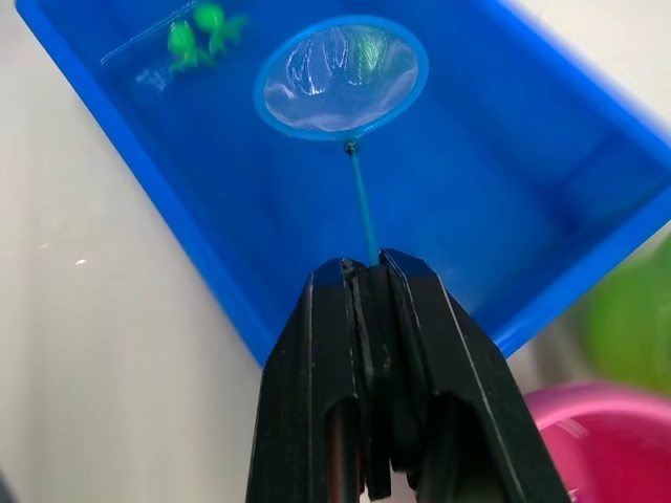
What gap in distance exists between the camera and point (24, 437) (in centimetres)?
21.0

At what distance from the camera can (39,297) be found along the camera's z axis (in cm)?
23.3

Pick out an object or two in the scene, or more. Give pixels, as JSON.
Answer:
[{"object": "net hoop", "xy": [342, 75]}]

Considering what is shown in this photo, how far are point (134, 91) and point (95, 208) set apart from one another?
8.2 cm

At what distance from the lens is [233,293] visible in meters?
0.16

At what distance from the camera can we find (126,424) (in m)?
0.21

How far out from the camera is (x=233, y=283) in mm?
162

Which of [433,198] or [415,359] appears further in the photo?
[433,198]

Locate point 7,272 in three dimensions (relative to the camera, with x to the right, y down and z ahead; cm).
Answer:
(-19.4, 1.4, 23.9)

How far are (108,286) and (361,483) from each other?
0.710 feet

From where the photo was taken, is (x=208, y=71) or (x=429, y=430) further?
(x=208, y=71)

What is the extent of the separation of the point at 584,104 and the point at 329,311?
16.5 cm

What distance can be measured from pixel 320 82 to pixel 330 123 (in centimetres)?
2.0

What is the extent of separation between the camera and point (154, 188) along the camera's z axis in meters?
0.18

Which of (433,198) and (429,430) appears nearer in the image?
(429,430)

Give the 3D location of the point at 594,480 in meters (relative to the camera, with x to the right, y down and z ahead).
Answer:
(0.109, 0.097, 0.170)

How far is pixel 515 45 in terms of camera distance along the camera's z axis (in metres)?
0.19

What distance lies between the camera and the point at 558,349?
19.7cm
